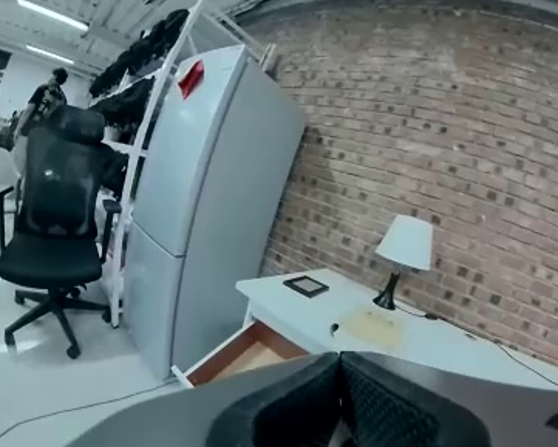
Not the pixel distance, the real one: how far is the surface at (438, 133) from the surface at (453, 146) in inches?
Around 3.7 inches
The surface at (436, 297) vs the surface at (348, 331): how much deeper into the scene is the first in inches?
Around 13.3 inches
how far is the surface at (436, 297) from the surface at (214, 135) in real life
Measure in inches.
Around 44.6 inches
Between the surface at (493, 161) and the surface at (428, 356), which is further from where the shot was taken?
The surface at (493, 161)
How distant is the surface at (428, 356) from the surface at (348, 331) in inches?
Around 11.8 inches
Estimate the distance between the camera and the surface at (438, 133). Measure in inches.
Around 34.9 inches
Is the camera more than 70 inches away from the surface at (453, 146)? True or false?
False
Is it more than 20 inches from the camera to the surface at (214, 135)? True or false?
True
